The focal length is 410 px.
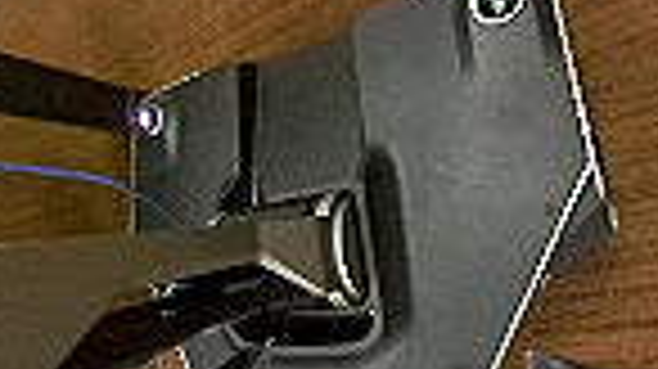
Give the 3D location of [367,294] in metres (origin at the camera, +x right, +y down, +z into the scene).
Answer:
(0.040, 0.116, 0.426)

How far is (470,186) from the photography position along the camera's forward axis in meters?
0.417

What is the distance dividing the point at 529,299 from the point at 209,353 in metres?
0.409

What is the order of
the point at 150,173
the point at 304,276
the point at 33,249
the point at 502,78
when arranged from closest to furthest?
1. the point at 33,249
2. the point at 304,276
3. the point at 502,78
4. the point at 150,173

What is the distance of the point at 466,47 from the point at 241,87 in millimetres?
327

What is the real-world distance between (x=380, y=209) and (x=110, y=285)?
292mm

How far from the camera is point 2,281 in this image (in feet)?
0.585

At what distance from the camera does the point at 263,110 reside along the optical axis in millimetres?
619

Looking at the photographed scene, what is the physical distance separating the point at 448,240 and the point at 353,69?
0.268 meters

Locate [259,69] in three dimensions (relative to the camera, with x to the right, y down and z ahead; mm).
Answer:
(-108, -180, 639)

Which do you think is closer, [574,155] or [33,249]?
[33,249]

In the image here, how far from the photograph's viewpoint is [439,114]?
17.50 inches

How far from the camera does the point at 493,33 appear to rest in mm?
429

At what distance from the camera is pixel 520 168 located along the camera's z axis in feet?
1.309

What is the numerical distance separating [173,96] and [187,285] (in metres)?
0.422

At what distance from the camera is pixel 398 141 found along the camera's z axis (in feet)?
1.507

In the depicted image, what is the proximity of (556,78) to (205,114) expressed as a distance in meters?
0.474

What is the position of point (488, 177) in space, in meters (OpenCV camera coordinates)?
(0.164, -0.007, 0.411)

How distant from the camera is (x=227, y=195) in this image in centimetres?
56.9

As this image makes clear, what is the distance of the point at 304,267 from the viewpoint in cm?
36.5

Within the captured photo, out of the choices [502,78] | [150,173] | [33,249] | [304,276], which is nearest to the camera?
[33,249]

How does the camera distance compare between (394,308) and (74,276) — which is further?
(394,308)

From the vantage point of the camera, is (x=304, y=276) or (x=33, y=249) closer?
(x=33, y=249)
